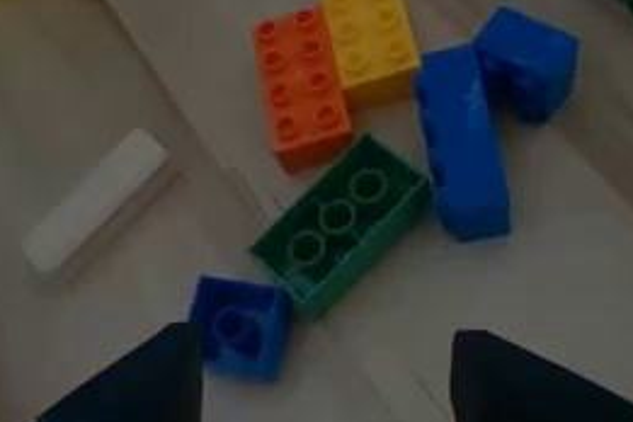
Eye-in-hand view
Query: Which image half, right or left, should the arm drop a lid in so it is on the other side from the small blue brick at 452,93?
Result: left
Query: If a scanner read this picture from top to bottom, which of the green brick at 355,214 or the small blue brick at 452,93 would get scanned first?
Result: the small blue brick
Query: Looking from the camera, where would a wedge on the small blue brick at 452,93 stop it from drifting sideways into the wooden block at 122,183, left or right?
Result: left
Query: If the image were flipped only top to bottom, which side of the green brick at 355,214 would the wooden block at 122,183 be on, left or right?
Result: left
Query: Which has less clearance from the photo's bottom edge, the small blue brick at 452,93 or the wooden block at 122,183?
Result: the wooden block
